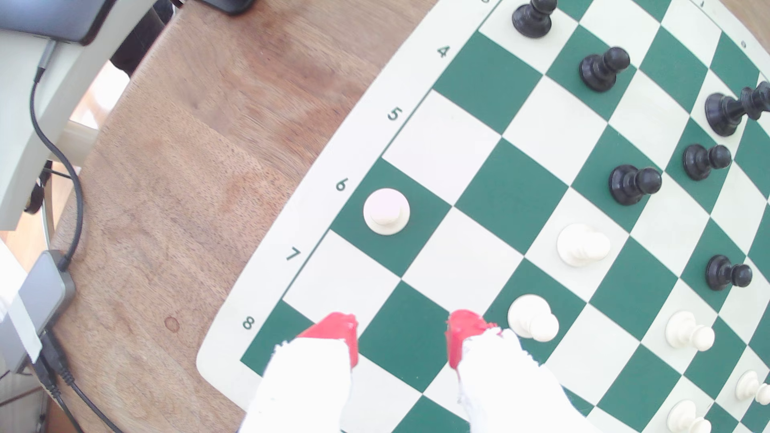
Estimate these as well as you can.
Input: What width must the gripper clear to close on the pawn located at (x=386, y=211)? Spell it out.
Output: nineteen millimetres
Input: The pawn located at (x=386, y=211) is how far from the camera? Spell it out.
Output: one hundred ninety-nine millimetres
